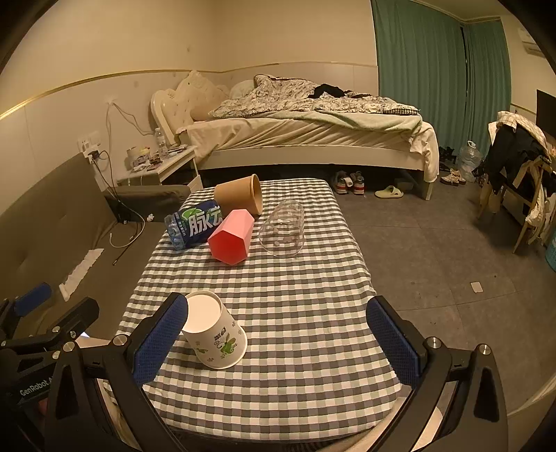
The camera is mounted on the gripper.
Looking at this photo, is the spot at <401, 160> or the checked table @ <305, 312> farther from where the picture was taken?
The spot at <401, 160>.
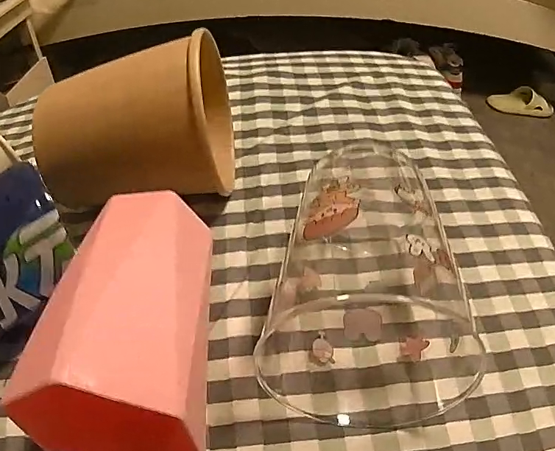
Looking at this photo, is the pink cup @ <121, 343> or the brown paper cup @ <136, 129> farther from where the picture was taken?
The brown paper cup.
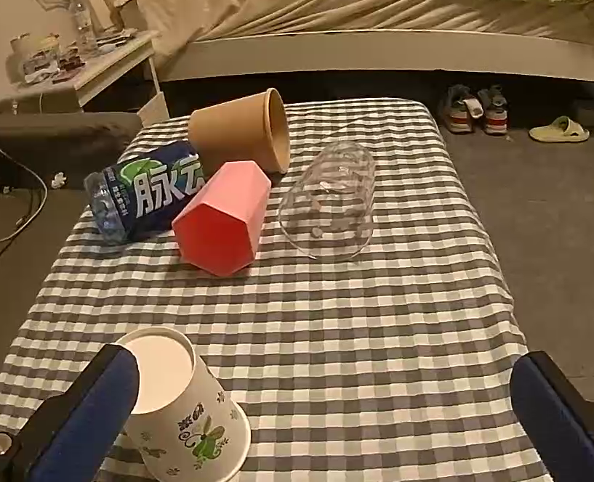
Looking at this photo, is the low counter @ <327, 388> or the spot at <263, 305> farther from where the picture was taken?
The spot at <263, 305>.
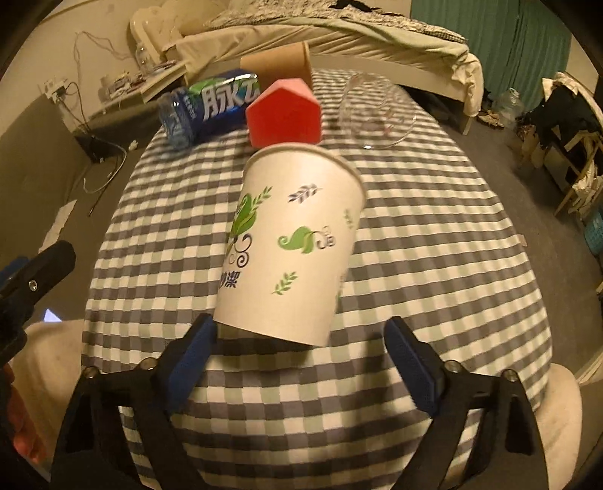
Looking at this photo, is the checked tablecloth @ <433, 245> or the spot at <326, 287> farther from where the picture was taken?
The checked tablecloth @ <433, 245>.
